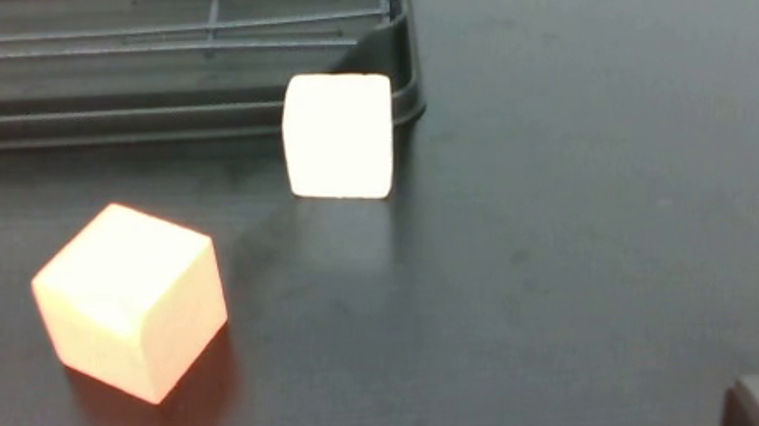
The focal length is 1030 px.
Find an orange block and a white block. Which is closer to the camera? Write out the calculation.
Orange block: at (127, 298), depth ~ 29.7 cm
White block: at (339, 134), depth ~ 37.2 cm
Compare the depths: 29.7 < 37.2
Closer: orange block
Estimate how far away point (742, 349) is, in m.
0.33
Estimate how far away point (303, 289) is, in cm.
35.2
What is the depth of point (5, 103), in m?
0.40
